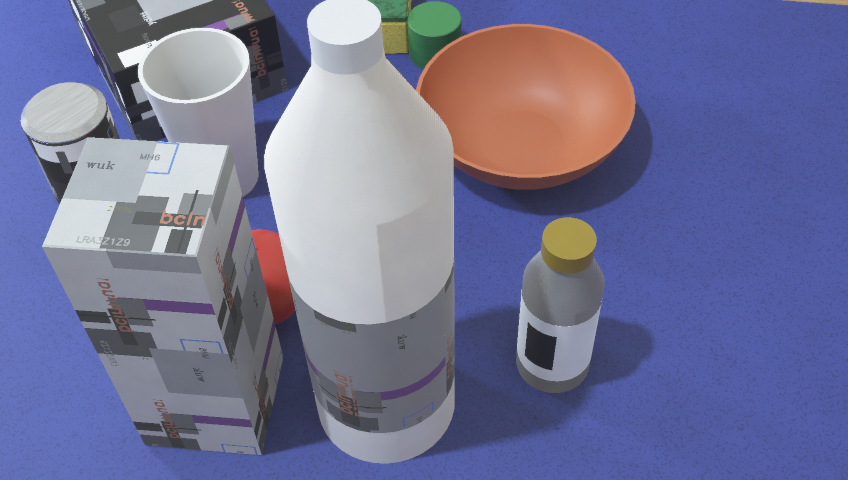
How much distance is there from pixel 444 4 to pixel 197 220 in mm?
417

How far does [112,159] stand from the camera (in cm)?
51.8

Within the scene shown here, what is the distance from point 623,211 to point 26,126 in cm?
41.1

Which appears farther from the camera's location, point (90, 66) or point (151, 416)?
point (90, 66)

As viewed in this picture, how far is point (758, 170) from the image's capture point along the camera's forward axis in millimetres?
774

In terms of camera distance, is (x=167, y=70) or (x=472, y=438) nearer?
(x=472, y=438)

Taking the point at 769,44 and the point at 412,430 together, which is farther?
the point at 769,44

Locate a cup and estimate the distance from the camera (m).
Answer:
[198,76], 0.742 m

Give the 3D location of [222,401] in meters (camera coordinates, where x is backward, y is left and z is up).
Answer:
(-0.588, 0.115, -0.092)

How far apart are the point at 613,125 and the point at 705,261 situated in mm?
124

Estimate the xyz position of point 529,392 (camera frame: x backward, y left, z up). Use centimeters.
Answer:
(-66.2, -6.8, -9.8)

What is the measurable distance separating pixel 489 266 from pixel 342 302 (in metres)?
0.241

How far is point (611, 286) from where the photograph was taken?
712 millimetres

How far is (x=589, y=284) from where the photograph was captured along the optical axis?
1.921 feet

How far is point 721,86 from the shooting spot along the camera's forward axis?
32.70 inches

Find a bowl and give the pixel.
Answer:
(528,104)

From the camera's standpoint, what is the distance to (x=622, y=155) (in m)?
0.787

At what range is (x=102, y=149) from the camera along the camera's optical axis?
52.2 cm

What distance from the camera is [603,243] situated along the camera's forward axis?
73.5 cm
